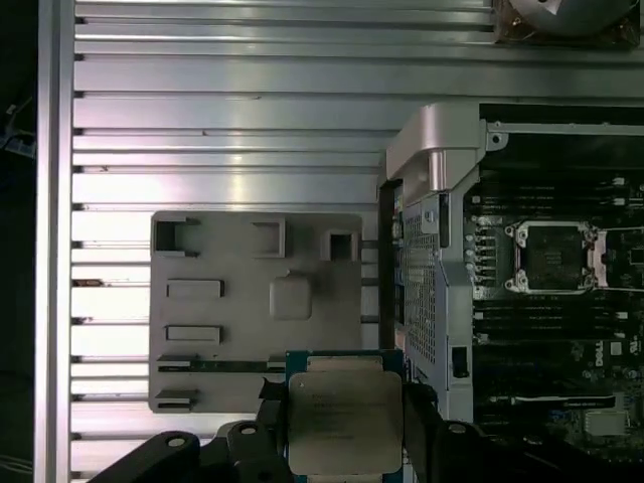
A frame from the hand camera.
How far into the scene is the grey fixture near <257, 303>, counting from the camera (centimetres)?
41.2 cm.
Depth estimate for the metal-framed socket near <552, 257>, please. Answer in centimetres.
Looks like 41.0 cm.
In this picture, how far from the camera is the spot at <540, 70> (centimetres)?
Close to 43.5 cm.
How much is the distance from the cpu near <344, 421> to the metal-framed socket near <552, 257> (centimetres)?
I get 35.4 cm.
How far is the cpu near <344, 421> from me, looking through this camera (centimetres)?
14.9 cm from the camera.
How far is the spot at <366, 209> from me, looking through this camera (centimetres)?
It's about 42.5 cm away.
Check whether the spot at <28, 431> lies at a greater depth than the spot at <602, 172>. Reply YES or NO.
YES
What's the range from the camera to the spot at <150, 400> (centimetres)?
I'd estimate 39.7 cm.
